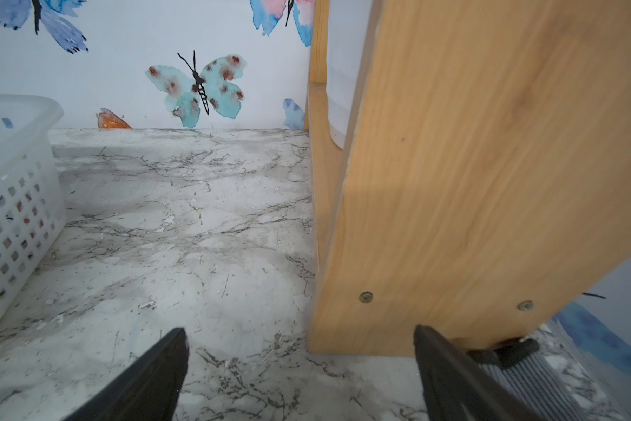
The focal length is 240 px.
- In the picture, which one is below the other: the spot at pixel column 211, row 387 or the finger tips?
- the spot at pixel column 211, row 387
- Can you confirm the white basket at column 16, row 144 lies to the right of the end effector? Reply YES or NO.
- NO
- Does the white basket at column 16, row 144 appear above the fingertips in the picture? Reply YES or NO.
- YES
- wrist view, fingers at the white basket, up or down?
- up
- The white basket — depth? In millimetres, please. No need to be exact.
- 154 mm
